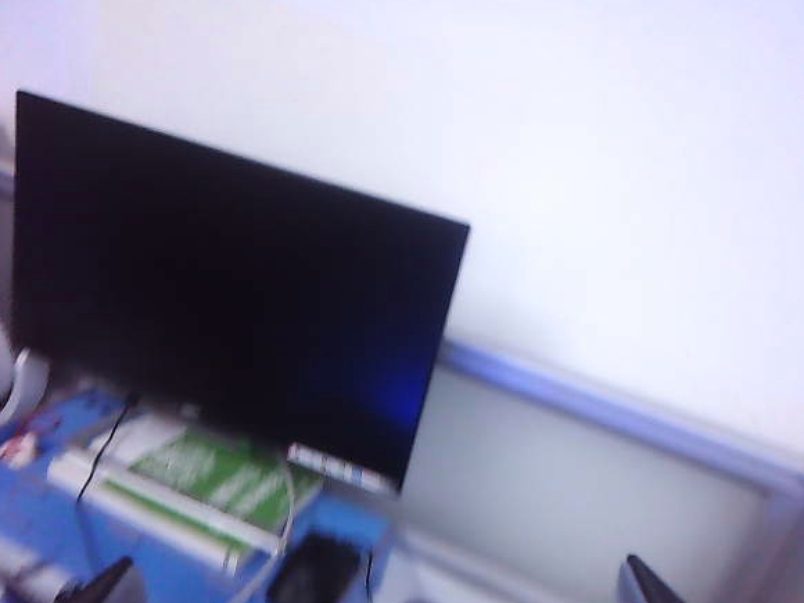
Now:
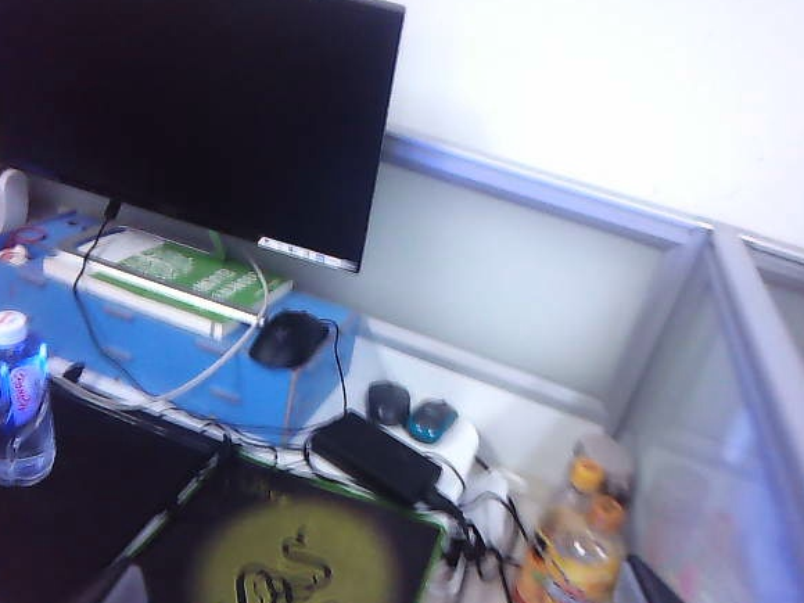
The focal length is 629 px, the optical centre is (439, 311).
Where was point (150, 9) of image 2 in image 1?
[191, 207]
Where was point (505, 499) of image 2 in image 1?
out of view
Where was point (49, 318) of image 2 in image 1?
[48, 532]
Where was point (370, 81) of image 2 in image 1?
[426, 296]
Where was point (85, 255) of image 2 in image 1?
[96, 455]
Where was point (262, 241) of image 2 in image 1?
[292, 451]
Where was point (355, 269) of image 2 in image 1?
[396, 494]
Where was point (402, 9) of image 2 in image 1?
[467, 223]
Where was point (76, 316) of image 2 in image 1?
[78, 535]
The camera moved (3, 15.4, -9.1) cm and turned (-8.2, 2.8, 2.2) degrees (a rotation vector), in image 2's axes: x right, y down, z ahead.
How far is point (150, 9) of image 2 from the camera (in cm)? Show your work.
Same point in image 1: (191, 207)
Lens distortion: small
With the camera's turn undone = (191, 207) rotated by (8.2, -2.8, -2.2) degrees = (140, 119)
Disparity in y = 119 − 9 = 110 px
Pixels from centre = 119 − 311 = -192 px
Depth = (focal length × move down − pixels from centre × move ahead) ÷ disparity = (629 × 15.4 − (-192) × (-9.1)) ÷ 110 = (9686.6 − 1747.2) ÷ 110 = 7939.4 ÷ 110 = 72.2 cm
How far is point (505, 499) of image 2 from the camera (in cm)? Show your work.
Same point in image 1: out of view, so can't triangulate
Depth by eye ≈ 86.4 cm
